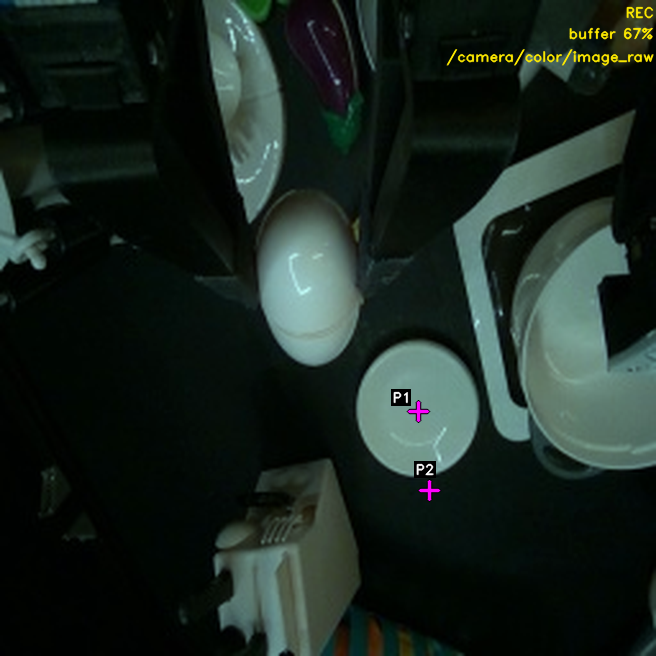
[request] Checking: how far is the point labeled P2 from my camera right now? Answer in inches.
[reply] 15.0 inches
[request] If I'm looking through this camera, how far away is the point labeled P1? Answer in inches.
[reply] 13.8 inches
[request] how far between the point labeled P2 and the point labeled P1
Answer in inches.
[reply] 2.8 inches
